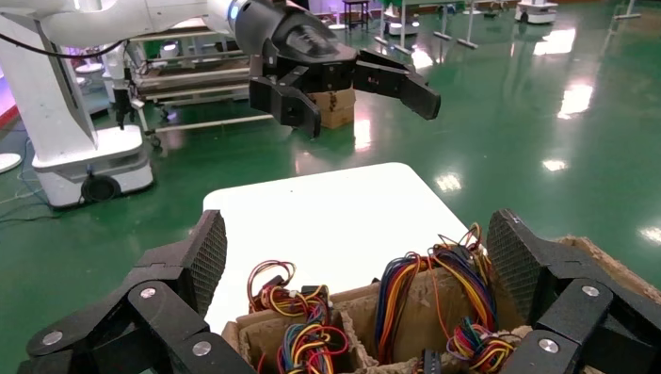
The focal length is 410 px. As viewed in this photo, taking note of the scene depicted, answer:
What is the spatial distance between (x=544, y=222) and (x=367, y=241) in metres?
1.46

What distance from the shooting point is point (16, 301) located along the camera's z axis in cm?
157.4

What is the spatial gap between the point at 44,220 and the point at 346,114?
6.621ft

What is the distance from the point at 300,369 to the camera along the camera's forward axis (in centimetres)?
31.4

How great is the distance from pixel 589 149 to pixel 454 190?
1118 mm

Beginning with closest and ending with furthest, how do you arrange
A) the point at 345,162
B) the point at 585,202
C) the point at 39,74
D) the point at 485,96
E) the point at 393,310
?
the point at 393,310
the point at 39,74
the point at 585,202
the point at 345,162
the point at 485,96

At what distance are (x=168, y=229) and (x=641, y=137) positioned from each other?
10.089ft

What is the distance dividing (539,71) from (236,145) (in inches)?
123.53

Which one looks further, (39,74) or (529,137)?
(529,137)

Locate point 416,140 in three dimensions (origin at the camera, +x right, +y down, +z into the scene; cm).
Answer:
(58.9, -31.4, 282.7)

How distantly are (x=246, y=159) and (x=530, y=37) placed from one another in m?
4.50

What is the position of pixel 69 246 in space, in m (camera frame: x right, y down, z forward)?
(-1.211, 0.275, 1.875)

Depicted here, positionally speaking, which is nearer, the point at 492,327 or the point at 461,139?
the point at 492,327

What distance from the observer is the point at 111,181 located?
2121mm

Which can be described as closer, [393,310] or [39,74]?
[393,310]

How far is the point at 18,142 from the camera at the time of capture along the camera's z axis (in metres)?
2.89

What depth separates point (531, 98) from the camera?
3.48 m

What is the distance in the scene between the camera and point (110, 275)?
5.599ft

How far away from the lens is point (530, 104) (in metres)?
3.37

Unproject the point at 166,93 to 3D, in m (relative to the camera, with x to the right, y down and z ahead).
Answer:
(-1.147, -0.649, 2.870)

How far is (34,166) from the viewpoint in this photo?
1913mm

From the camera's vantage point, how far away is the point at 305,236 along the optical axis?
3.021 ft

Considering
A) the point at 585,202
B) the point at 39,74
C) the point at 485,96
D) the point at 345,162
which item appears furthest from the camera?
the point at 485,96
